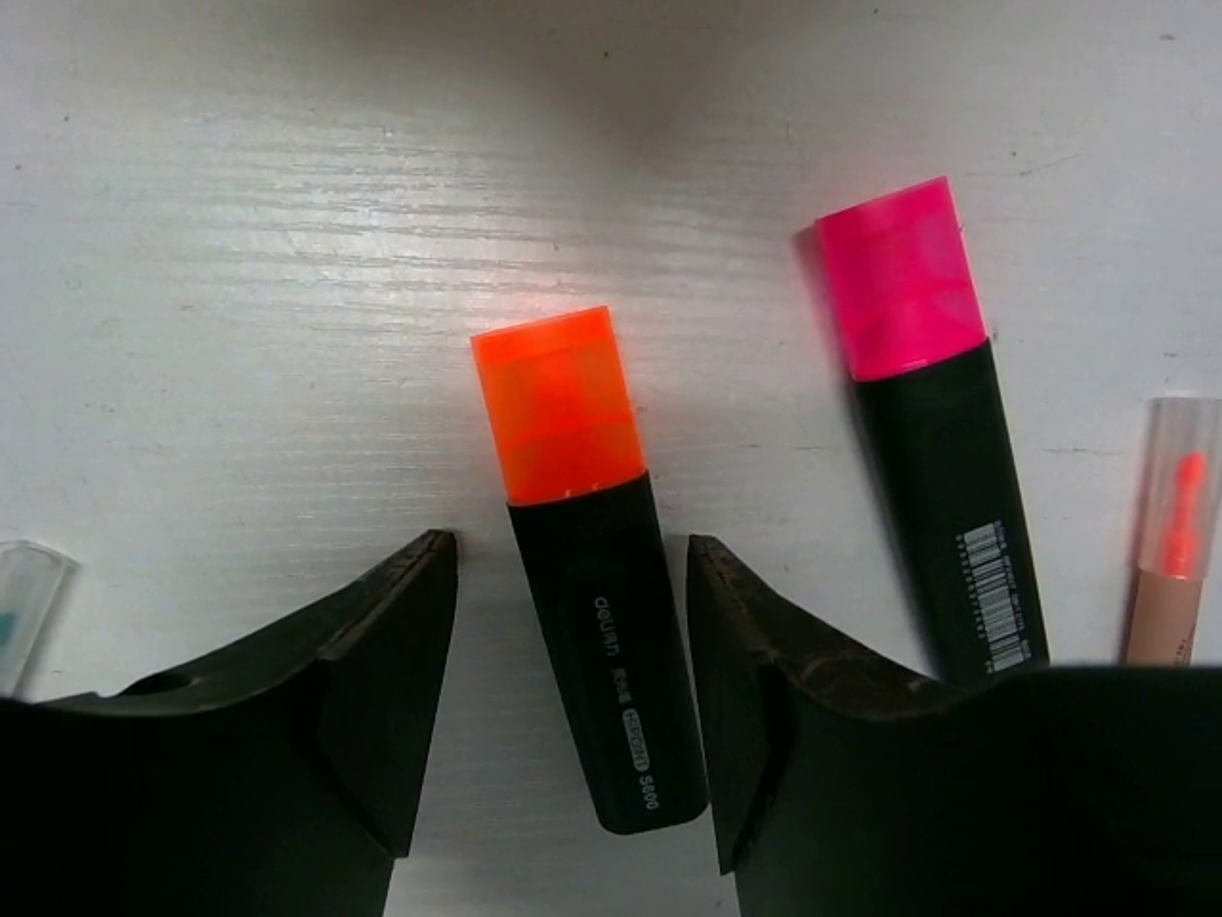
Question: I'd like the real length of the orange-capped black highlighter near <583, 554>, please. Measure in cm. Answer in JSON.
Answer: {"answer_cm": 10.3}

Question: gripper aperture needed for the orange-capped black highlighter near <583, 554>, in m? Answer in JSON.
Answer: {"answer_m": 0.026}

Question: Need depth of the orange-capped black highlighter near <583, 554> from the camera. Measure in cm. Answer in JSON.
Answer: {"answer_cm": 13.7}

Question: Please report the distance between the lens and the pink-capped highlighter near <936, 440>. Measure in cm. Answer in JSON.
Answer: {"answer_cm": 14.3}

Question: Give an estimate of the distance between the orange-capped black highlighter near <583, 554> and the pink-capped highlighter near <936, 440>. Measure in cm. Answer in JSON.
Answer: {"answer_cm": 7.1}

